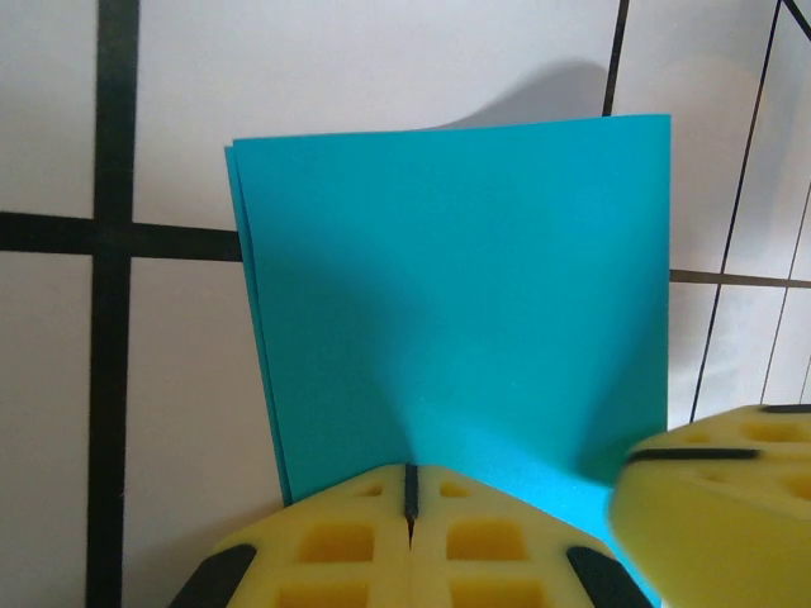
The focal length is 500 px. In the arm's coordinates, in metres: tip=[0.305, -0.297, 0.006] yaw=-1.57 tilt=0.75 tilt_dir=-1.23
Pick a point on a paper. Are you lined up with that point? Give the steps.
Paper: pixel (469, 291)
Spot straight below the gripper: (402, 484)
Offset right in the image ≈ 0.014 m
Offset up in the image ≈ 0.036 m
Image right, in the arm's axes = (cos(yaw), sin(yaw)) = (cos(-1.57), sin(-1.57)) = (0.001, -1.000)
Image up, in the arm's axes = (-sin(yaw), cos(yaw)) = (1.000, 0.001)
Move = offset right × image right + offset up × image up = 0.014 × (0.001, -1.000) + 0.036 × (1.000, 0.001) = (0.036, -0.014) m
New position = tip + move = (0.305, -0.297) + (0.036, -0.014) = (0.341, -0.311) m
Distance to move = √(0.036² + (-0.014)²) = 0.039 m
Lined up (within 0.02 m)? 0.039 ≥ 0.02, so no
